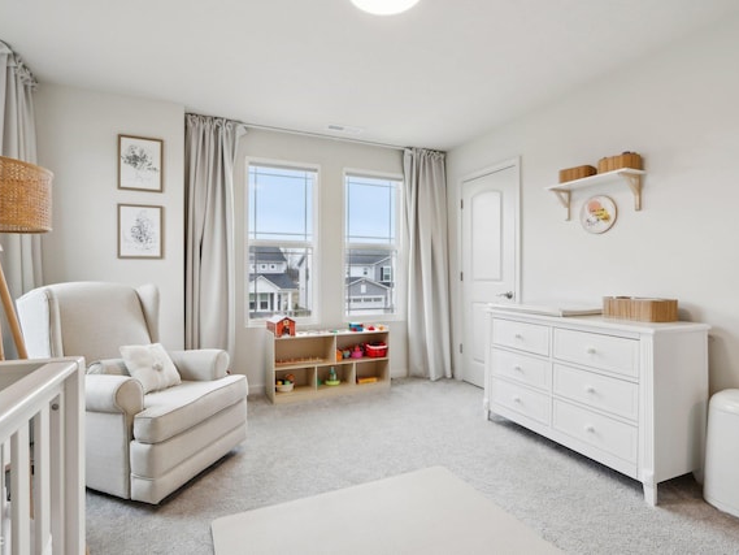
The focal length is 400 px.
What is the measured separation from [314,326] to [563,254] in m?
2.29

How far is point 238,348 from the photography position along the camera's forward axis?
11.9 ft

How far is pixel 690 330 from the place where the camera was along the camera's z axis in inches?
82.2

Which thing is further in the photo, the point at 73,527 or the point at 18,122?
the point at 18,122

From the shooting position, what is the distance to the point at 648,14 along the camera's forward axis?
2119 mm

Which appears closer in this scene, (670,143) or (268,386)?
(670,143)

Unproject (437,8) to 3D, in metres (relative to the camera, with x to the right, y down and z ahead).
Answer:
(0.34, -1.37, 2.05)

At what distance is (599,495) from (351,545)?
1290 millimetres

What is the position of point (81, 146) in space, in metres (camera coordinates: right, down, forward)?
(-2.12, -0.96, 2.89)

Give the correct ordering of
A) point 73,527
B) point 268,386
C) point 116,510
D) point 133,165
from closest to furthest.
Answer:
point 73,527, point 116,510, point 133,165, point 268,386

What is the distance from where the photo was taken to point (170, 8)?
2034 millimetres

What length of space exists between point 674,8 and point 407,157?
246 centimetres

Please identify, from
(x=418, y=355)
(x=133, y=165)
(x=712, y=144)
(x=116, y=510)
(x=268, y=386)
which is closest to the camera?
(x=116, y=510)

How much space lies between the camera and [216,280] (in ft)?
11.2

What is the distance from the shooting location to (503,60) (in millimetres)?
2554

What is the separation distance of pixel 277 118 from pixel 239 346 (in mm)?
2054

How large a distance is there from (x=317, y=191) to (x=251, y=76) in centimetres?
136

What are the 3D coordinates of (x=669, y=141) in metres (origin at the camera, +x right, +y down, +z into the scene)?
(1.77, -0.81, 2.41)

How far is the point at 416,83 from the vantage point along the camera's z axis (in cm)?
286

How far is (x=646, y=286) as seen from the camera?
2.53 metres

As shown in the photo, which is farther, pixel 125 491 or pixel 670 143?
pixel 670 143

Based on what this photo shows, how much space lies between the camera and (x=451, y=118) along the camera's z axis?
3.50 metres

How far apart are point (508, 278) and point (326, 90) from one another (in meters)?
2.21
